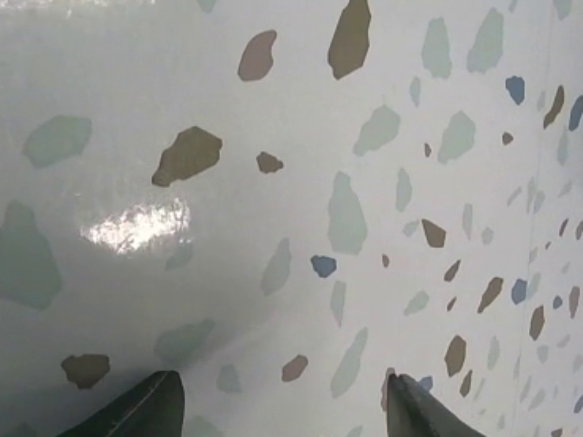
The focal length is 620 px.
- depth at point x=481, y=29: 0.205 m
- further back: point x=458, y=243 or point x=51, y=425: point x=458, y=243
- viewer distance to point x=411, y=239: 0.204 m
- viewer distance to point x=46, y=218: 0.121 m
